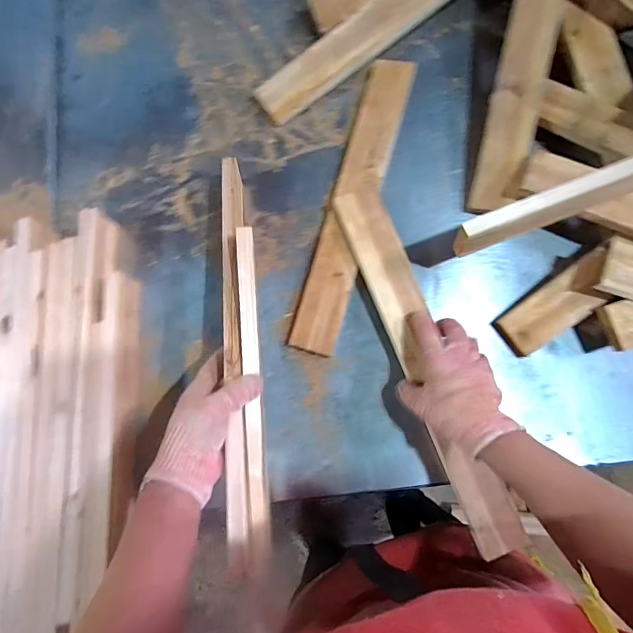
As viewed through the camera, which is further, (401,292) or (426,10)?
(426,10)

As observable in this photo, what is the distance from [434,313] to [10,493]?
1.906 ft

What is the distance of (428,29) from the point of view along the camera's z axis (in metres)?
0.647

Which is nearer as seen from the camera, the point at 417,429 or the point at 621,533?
the point at 621,533

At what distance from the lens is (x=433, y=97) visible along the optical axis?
2.081 feet

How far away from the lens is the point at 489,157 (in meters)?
0.574

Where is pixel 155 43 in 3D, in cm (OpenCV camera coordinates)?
(-26.2, -44.3, 66.1)

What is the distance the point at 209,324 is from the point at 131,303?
107mm

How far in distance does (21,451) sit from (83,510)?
0.104 metres

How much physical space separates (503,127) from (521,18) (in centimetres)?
15.1

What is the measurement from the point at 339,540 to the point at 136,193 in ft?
3.226

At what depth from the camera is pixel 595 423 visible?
0.558 metres

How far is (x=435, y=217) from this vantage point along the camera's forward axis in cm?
59.6

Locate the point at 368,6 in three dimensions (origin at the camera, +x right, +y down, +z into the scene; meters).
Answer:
(0.077, -0.461, 0.605)

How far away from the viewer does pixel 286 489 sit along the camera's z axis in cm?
53.8

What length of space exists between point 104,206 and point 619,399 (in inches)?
30.79

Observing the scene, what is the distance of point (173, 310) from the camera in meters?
0.579

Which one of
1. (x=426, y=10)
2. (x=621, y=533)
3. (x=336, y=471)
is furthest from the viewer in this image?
(x=426, y=10)

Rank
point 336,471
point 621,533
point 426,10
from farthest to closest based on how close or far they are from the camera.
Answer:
point 426,10, point 336,471, point 621,533

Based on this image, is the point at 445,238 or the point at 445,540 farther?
the point at 445,540

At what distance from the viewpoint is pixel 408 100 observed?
25.07 inches

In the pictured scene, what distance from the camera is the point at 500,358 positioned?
1.877 feet

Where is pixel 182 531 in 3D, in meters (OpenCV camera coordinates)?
(-0.125, 0.201, 0.380)
